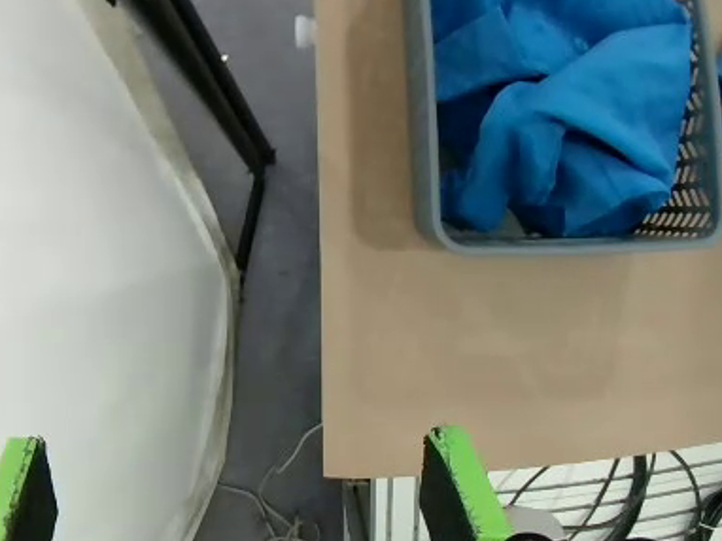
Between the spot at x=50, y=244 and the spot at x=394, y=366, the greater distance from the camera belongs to the spot at x=50, y=244.
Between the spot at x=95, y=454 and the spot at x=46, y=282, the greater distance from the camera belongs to the spot at x=95, y=454.
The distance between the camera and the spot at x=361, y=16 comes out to 541 mm.
